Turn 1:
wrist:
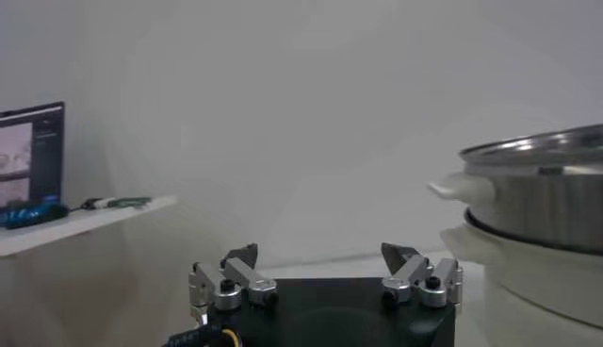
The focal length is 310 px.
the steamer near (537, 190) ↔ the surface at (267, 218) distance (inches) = 21.8
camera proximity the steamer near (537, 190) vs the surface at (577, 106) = steamer near (537, 190)
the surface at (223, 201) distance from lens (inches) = 28.4
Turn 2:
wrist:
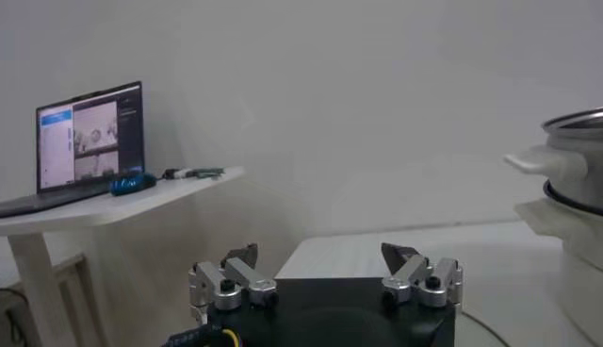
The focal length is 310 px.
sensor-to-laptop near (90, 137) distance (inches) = 29.4
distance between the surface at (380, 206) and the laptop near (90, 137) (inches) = 28.1
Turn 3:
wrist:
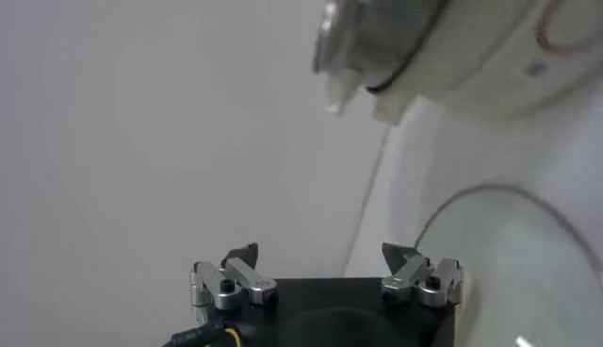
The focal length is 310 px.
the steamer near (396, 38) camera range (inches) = 9.5
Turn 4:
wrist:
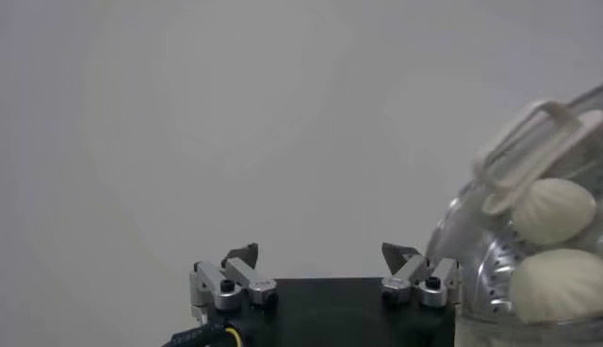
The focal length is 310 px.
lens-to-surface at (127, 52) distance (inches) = 26.0
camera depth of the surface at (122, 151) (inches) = 26.3
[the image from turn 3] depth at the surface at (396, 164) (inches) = 24.1
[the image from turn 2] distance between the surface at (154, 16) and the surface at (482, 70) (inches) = 30.5
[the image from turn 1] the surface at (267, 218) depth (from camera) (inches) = 28.0
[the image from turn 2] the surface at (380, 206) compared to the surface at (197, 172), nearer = surface at (197, 172)
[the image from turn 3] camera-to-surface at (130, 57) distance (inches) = 24.9
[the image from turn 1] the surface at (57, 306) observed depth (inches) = 31.6
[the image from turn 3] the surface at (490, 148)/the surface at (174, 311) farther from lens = surface at (174, 311)
